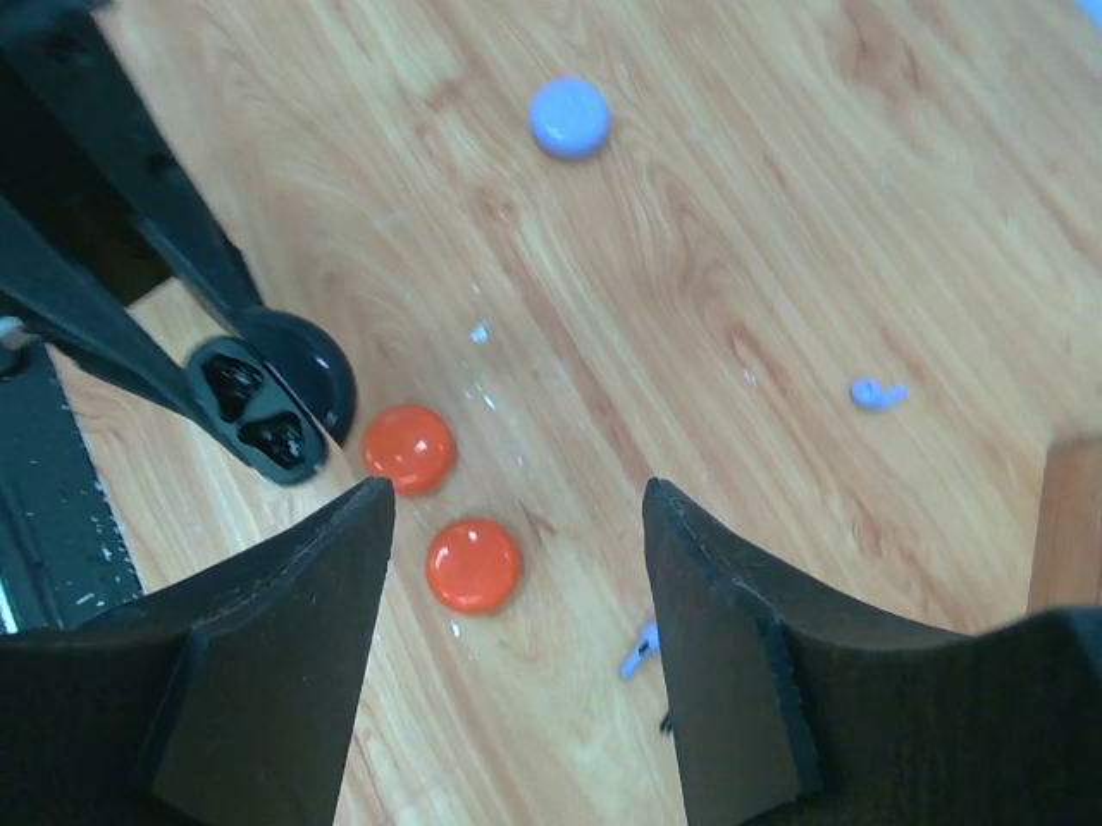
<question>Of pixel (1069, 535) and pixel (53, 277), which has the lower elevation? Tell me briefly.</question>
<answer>Pixel (1069, 535) is lower.</answer>
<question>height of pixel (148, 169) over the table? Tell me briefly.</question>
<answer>It's 21.0 cm up.</answer>
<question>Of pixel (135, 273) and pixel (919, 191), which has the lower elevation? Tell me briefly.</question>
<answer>It's pixel (919, 191).</answer>
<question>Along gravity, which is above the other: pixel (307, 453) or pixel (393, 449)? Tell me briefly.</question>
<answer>Pixel (307, 453) is higher.</answer>
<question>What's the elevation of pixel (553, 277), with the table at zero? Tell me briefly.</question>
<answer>It's 0.0 cm up.</answer>
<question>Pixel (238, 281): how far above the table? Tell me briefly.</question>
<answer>Its height is 18.7 cm.</answer>
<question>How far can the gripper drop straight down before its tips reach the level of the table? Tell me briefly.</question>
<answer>I'd estimate 22.4 cm.</answer>
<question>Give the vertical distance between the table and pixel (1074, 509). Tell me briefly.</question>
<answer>It's 2.6 cm up.</answer>
